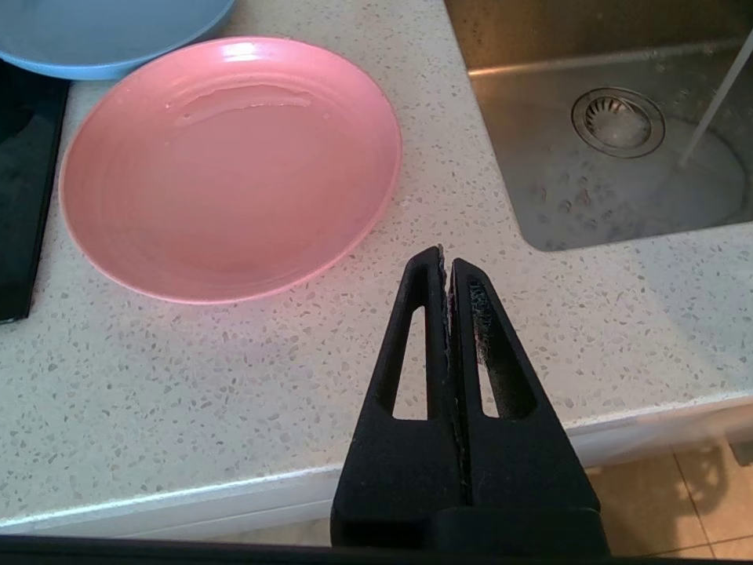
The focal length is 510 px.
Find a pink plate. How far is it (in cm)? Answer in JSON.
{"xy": [228, 175], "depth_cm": 33.8}
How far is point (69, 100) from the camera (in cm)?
36.1
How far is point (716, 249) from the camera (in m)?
0.294
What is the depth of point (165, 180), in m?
0.333
